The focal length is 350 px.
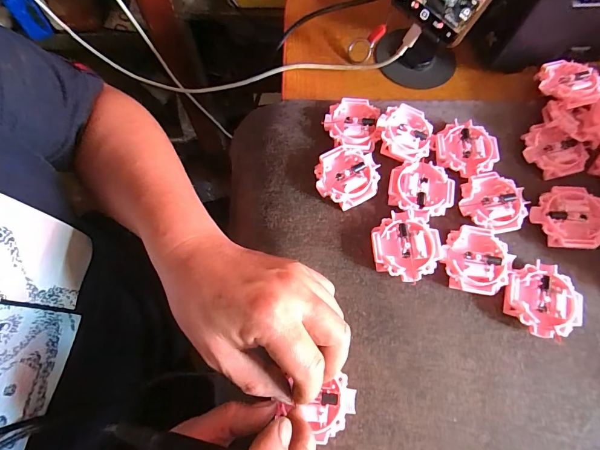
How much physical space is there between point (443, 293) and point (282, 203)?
5.84 inches

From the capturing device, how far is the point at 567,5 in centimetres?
29.4

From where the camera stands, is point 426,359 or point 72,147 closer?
point 426,359

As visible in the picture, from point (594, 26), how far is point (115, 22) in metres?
0.663

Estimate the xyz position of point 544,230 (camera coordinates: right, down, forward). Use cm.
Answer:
(20.0, 0.4, 28.5)

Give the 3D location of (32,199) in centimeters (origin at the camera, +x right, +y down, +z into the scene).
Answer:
(-18.6, -1.8, 24.2)

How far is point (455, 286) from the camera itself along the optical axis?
0.885ft

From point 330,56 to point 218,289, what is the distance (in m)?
0.279

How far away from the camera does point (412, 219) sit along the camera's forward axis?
0.278m

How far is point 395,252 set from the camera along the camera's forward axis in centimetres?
27.6

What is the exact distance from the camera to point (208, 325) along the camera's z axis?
20.1 cm

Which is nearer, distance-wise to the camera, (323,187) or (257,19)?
(323,187)

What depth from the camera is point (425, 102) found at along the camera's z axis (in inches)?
13.31

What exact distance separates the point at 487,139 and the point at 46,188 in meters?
0.363

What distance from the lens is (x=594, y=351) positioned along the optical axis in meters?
0.261

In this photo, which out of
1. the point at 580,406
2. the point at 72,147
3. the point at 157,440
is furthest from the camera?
the point at 72,147

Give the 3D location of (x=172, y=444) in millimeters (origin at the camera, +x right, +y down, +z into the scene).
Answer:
(-71, 122, 193)

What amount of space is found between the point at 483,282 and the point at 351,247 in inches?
4.04

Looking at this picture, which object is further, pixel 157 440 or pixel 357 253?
pixel 357 253

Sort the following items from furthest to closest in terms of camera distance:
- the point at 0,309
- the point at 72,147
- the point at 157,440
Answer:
the point at 72,147 → the point at 0,309 → the point at 157,440

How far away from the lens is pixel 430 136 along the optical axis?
31.1 centimetres

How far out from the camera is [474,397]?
247mm

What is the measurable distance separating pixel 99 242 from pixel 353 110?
1.005ft
